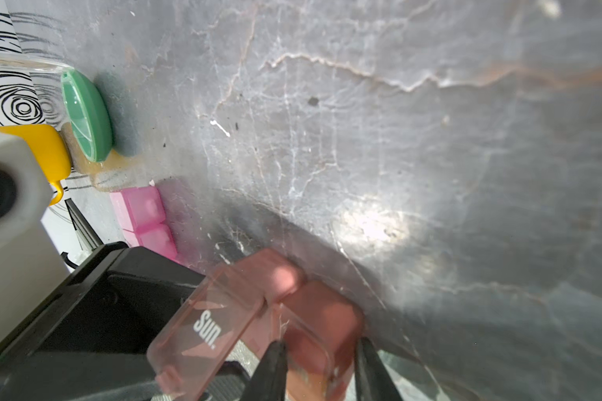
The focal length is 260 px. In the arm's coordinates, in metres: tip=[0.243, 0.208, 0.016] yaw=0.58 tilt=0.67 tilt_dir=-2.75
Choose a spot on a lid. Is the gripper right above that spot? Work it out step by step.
Lid: pixel (83, 101)
Going straight down, the gripper lands at: (321, 350)
Gap right in the picture ≈ -0.235 m
Gap up in the picture ≈ 0.076 m
Picture right, in the arm's axes = (cos(yaw), sin(yaw)) = (cos(0.58), sin(0.58)) = (0.836, 0.548)
Picture up, in the arm's axes = (-sin(yaw), cos(yaw)) = (-0.548, 0.836)
Move = gap right × picture right + gap up × picture up = -0.235 × (0.836, 0.548) + 0.076 × (-0.548, 0.836) = (-0.238, -0.065) m
Target = tip + move = (0.243, 0.208) + (-0.238, -0.065) = (0.005, 0.143) m
Distance to move = √((-0.238)² + (-0.065)²) = 0.247 m
Lined up (within 0.02 m)? 0.247 ≥ 0.02, so no
